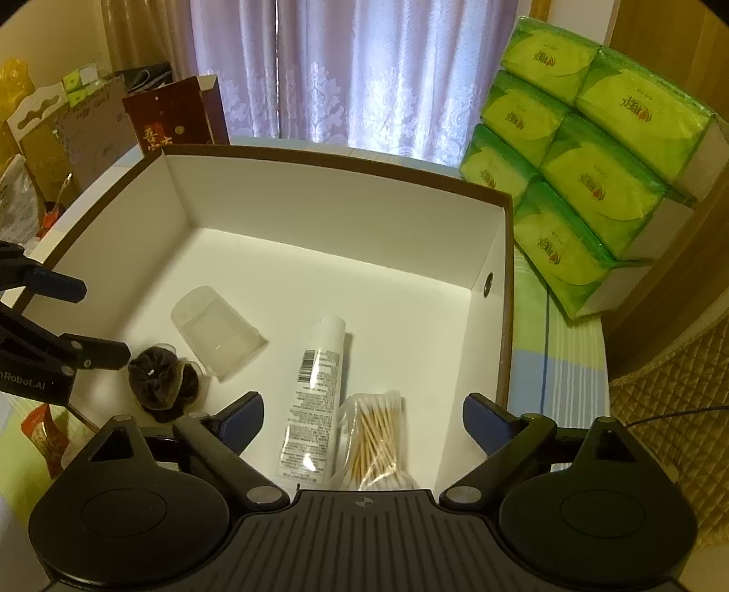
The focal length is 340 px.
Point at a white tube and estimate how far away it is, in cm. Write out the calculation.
Pixel: (307, 451)
Edge pixels: (294, 398), (337, 408)
Apparent size = √((337 - 294)² + (408 - 398)²) = 44 px
True size ≈ 3.2 cm
Depth = focal length × true size / apparent size = 340 × 3.2 / 44 = 24.7 cm
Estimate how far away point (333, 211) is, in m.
0.293
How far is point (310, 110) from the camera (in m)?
1.191
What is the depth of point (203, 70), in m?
1.068
